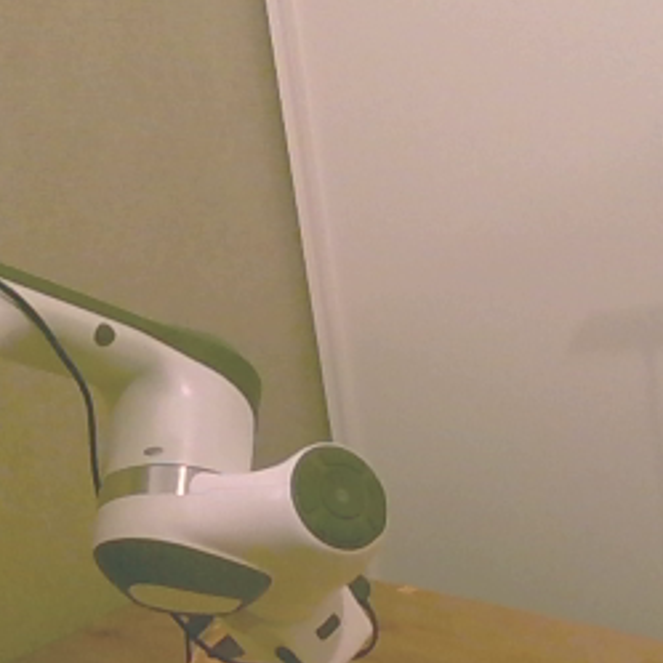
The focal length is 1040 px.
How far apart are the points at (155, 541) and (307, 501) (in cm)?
9.2
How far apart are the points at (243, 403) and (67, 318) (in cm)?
13.0
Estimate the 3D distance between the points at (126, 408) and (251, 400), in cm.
8.2
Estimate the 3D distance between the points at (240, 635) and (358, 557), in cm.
21.7
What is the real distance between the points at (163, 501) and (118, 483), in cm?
3.5
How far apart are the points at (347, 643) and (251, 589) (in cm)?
14.0
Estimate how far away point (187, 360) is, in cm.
66.4
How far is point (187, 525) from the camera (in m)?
0.62
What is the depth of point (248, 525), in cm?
62.2
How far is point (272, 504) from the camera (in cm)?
62.0
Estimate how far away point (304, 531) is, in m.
0.62
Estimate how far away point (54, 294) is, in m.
0.60
